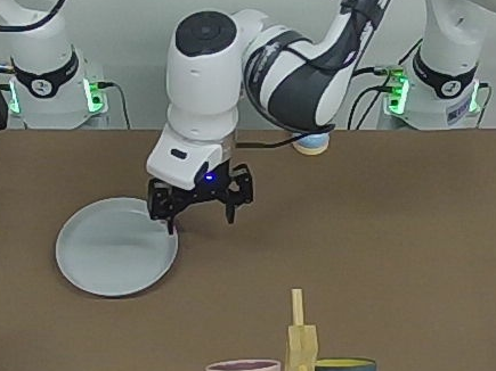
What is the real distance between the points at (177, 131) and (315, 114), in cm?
17.2
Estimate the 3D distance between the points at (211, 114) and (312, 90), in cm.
12.2
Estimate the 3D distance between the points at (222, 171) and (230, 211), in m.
0.118
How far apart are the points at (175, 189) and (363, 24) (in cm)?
33.2
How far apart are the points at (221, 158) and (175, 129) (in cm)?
7.1
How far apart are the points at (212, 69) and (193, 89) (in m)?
0.034
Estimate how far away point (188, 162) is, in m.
0.855
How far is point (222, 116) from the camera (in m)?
0.835
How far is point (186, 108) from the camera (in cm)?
81.7
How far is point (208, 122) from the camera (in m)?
0.834
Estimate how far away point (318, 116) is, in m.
0.820
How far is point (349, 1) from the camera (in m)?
0.801
